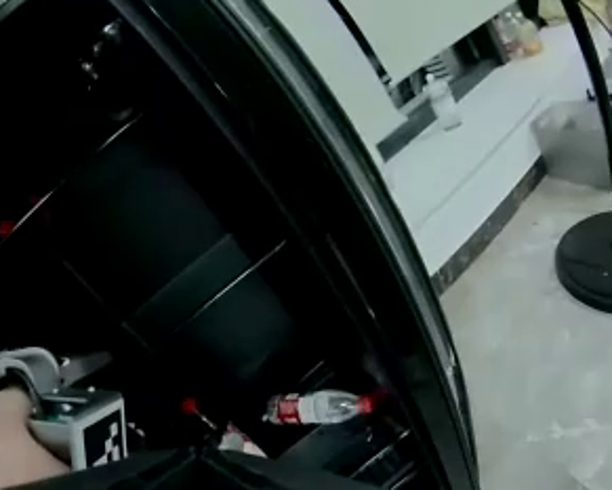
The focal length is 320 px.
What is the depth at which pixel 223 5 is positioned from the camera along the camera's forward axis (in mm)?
210

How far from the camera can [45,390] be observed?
13.2 cm

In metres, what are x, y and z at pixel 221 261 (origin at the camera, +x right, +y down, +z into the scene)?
(-0.163, 0.031, 0.611)

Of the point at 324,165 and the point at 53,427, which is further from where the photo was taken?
the point at 324,165

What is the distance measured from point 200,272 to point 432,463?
56.4 cm

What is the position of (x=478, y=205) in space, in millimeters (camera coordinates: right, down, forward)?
(608, -149, 1136)

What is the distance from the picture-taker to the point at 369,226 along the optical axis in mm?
286

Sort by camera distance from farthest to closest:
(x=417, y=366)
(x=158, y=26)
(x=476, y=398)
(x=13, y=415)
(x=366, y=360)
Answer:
(x=476, y=398), (x=366, y=360), (x=417, y=366), (x=158, y=26), (x=13, y=415)

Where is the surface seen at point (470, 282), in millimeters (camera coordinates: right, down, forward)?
(577, 116, 1118)

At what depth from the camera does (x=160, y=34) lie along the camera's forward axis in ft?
0.787

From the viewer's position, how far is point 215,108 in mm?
266

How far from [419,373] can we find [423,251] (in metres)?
0.736

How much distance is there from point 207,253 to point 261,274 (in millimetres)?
122

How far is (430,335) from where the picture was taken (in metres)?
0.344

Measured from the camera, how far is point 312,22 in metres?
1.013

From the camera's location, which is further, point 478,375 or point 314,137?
point 478,375

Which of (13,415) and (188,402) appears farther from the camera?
(188,402)

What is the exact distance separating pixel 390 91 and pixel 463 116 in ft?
1.161

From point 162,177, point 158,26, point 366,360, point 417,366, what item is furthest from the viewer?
point 162,177

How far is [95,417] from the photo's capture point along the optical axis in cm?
11.4

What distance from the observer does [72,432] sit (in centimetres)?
10.0

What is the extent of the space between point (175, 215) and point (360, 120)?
0.806m

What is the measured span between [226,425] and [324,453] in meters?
0.234
